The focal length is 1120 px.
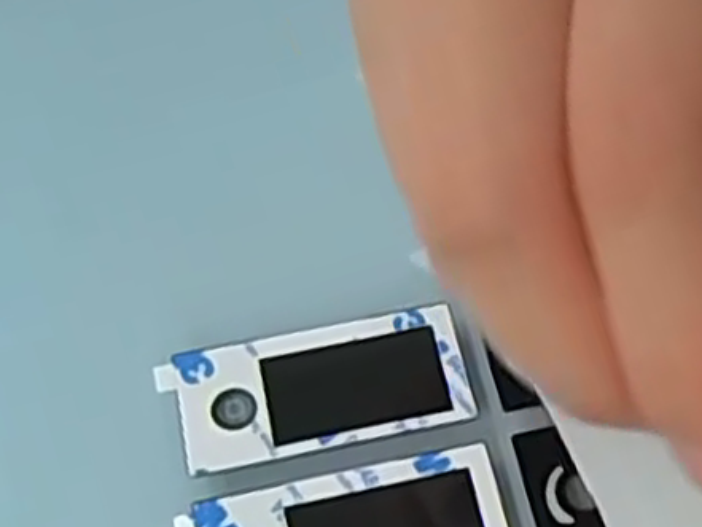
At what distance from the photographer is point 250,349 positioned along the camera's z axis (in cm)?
23.6

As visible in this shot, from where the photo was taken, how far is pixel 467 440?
0.224m

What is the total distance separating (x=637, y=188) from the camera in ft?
0.355

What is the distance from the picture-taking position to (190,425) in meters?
0.229

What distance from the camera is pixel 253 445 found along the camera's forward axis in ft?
0.742

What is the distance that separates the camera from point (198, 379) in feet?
0.766

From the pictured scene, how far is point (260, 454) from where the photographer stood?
225 millimetres

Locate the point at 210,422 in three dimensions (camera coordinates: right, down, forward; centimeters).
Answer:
(-2.8, 3.3, 22.9)

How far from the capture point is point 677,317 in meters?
0.113

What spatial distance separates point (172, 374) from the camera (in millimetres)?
234
